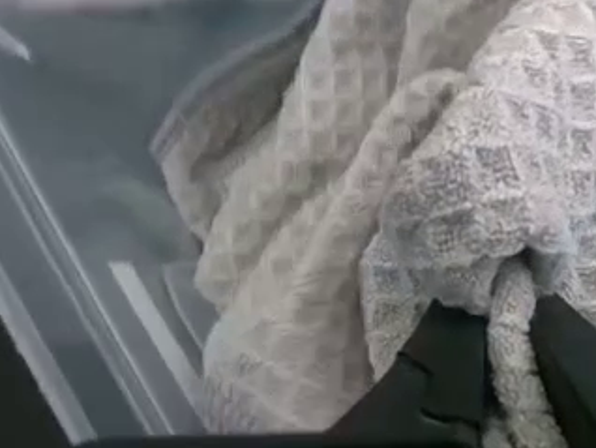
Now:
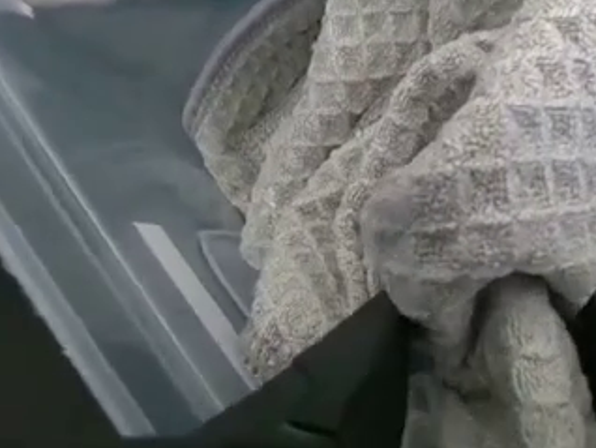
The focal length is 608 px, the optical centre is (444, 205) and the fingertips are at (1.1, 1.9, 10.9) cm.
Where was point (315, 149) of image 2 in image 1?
[281, 193]
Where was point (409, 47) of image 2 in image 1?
[375, 103]
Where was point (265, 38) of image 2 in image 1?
[242, 87]
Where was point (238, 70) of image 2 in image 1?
[210, 107]
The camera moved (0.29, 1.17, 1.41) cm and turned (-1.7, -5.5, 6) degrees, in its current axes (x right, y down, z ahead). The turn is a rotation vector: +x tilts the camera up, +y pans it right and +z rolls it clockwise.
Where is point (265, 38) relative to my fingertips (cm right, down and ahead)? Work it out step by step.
Same point in image 1: (242, 87)
Lens distortion: small
Without the rotation = (242, 87) rotated by (1.7, 5.5, -6) degrees = (292, 90)
Shift in y = 90 - 38 = 52 px
Pixels from centre = 90 - 205 = -115 px
Depth = (focal length × move down - pixels from centre × move ahead) / shift = (608 × 1.17 - (-115) × 1.41) / 52 = (711.36 - (-162.15)) / 52 = 873.51 / 52 = 16.8 cm
Right of the camera = (x - centre x) × depth / focal length = (265 - 444) × 16.8 / 608 = -4.9 cm
Down from the camera = (y - centre y) × depth / focal length = (38 - 205) × 16.8 / 608 = -4.6 cm
From the fingertips = (right, down, depth) - fingertips = (-4.9, -4.6, 16.8) - (1.1, 1.9, 10.9) = (-6.0, -6.5, 5.9) cm
Would the fingertips close on that exact spot? no
